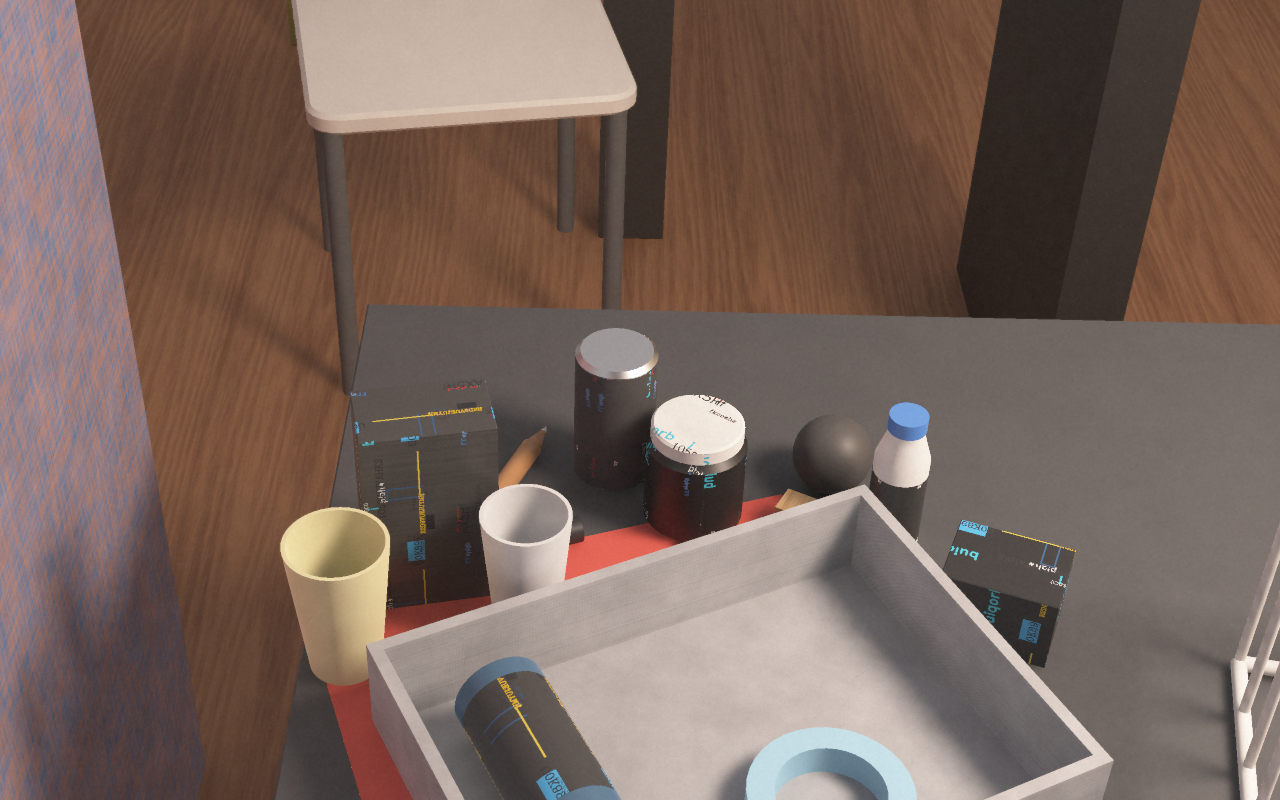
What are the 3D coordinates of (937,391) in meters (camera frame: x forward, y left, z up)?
(1.600, -0.262, 0.007)

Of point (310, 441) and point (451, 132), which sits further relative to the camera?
point (451, 132)

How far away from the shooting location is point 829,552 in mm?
1394

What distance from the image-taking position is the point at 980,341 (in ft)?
5.452

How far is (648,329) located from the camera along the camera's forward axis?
1659 millimetres

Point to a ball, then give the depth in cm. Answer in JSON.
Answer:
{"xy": [832, 454], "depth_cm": 144.4}

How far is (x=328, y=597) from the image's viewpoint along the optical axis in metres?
1.235

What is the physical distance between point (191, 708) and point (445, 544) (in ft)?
2.587

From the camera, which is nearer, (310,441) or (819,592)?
(819,592)

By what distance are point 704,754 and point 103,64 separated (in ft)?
8.276

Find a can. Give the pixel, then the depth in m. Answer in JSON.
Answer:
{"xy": [613, 407], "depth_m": 1.422}

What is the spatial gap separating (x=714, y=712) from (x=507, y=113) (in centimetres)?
126.9

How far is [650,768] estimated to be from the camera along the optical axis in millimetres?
1248

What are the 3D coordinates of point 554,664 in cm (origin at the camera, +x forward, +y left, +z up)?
(132.1, 6.2, -19.2)

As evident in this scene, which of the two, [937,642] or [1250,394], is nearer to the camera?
[937,642]

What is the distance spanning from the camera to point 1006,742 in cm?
127.2

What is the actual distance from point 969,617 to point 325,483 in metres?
1.369

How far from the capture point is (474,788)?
1.229 metres

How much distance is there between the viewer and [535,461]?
4.943 feet
